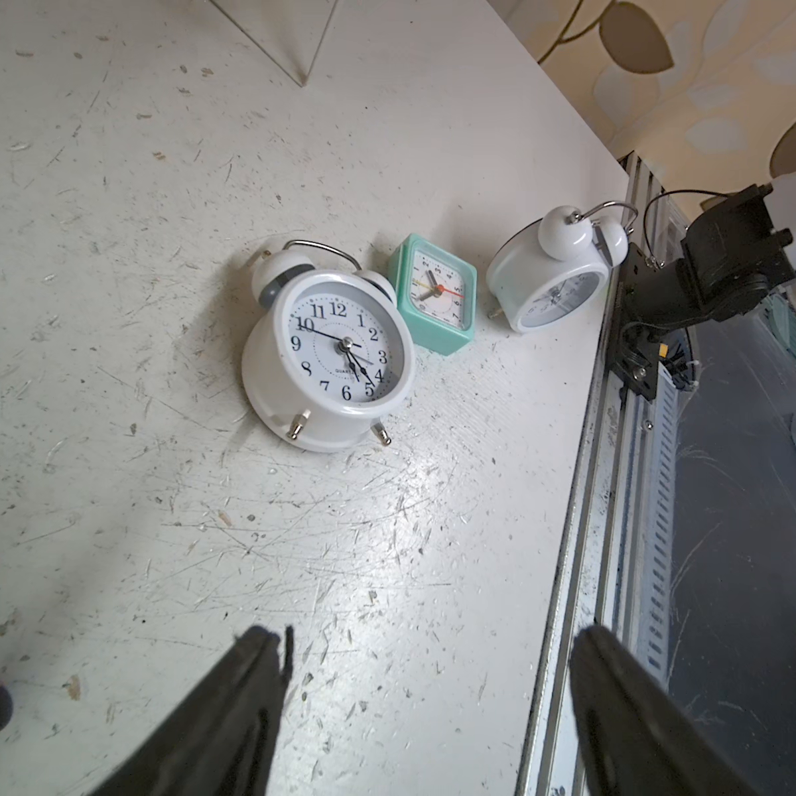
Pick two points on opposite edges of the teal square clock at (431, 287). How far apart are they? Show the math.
True span ≈ 7.0 cm
Edges: (430, 350), (433, 244)
Span in pixels = √((433 − 430)² + (350 − 244)²) = 106 px
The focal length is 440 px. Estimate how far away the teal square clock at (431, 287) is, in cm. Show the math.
Distance = focal length × true span / span in pixels = 440 × 7.0 / 106 = 29.1 cm
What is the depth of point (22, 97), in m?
0.218
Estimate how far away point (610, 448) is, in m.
0.400
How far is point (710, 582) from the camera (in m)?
0.418
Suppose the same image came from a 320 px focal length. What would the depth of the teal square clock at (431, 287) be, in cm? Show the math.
Distance = focal length × true span / span in pixels = 320 × 7.0 / 106 = 21.1 cm
